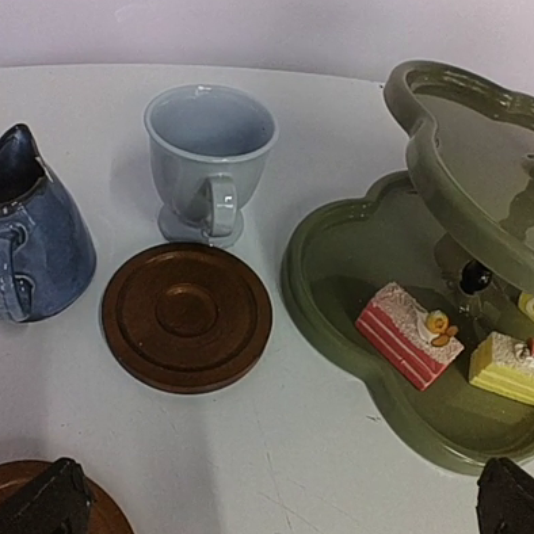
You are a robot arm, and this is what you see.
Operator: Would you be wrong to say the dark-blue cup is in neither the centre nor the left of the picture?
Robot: yes
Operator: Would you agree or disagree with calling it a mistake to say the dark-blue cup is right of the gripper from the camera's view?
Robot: agree
